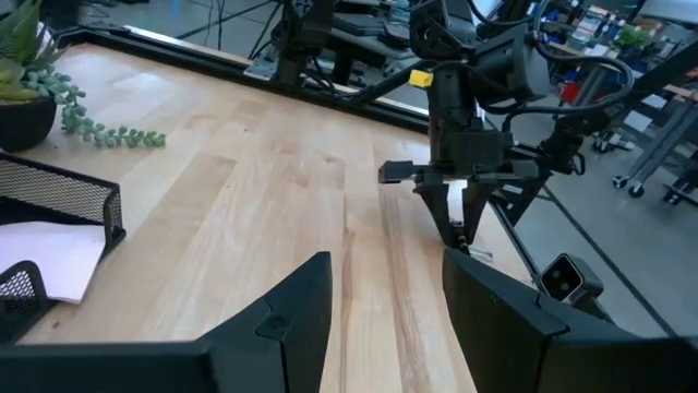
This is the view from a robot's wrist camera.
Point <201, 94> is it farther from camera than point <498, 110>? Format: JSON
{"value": true}
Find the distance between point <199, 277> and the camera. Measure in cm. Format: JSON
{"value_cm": 28.6}
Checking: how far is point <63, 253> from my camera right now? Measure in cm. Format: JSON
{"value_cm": 25.7}
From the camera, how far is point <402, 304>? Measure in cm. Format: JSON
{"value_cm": 32.6}
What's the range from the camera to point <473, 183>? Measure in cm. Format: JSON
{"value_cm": 39.5}
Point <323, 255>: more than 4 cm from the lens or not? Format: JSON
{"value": true}
